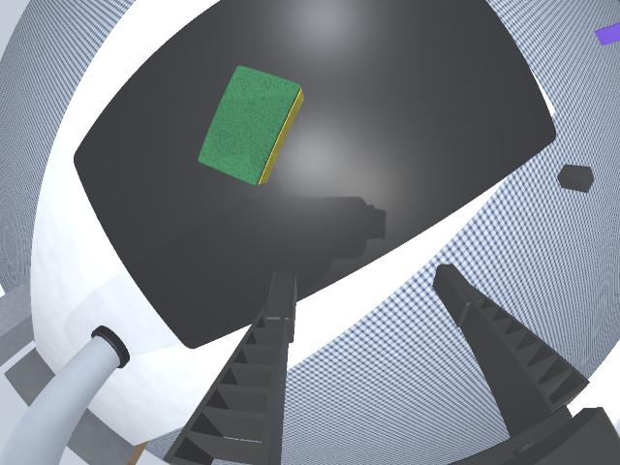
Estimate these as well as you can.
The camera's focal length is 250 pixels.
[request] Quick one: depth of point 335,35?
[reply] About 19.3 cm.
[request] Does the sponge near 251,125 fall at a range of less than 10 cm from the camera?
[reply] No.
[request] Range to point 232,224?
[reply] About 25.2 cm.
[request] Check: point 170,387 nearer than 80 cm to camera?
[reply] Yes.
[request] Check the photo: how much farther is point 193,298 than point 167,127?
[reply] About 5.4 cm.
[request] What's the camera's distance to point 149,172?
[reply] About 24.2 cm.
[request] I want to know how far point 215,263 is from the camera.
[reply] About 26.6 cm.
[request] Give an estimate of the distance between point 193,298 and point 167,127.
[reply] About 20.9 cm.
